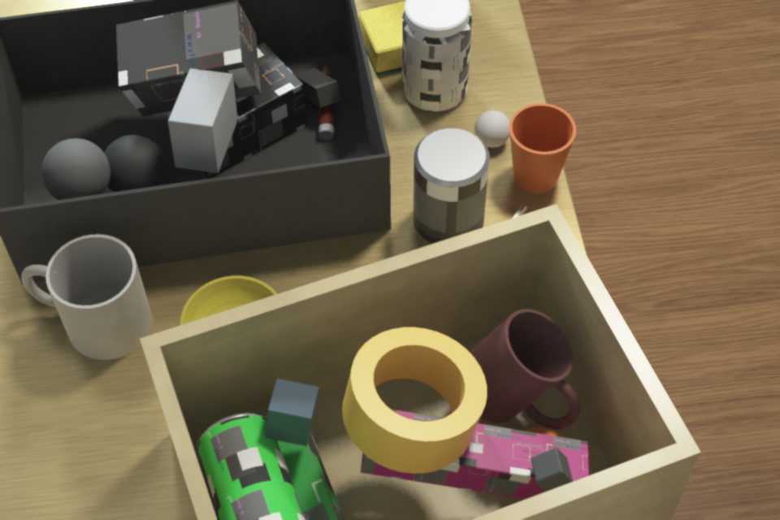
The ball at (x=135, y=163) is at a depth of 1.3 meters.
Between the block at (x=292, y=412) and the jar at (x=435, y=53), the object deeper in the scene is the jar.
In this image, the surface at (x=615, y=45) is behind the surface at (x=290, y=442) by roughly 1.5 meters.
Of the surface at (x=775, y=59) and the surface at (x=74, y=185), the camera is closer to the surface at (x=74, y=185).
